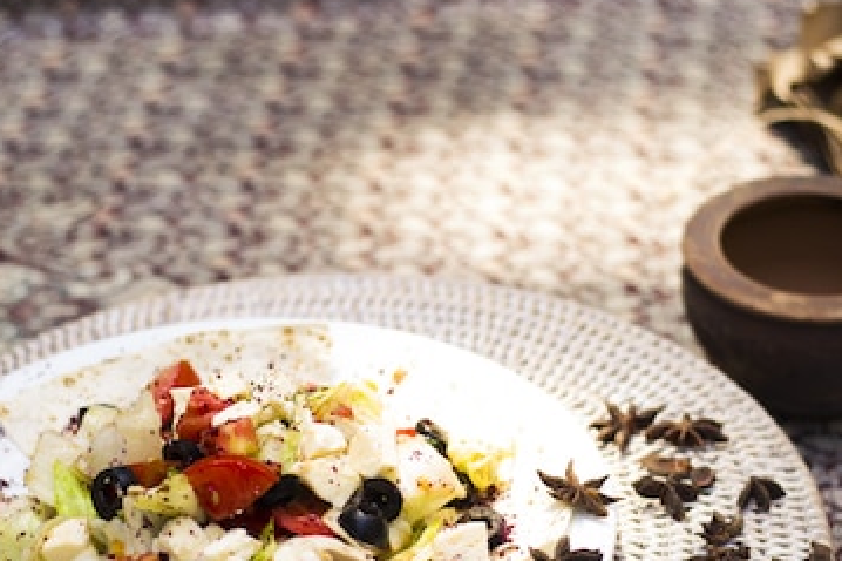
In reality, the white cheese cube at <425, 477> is 1in wide.
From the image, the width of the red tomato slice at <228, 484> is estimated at 1in.
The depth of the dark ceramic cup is 48in.
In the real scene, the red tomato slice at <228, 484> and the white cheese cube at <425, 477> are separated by 3in, point to point.
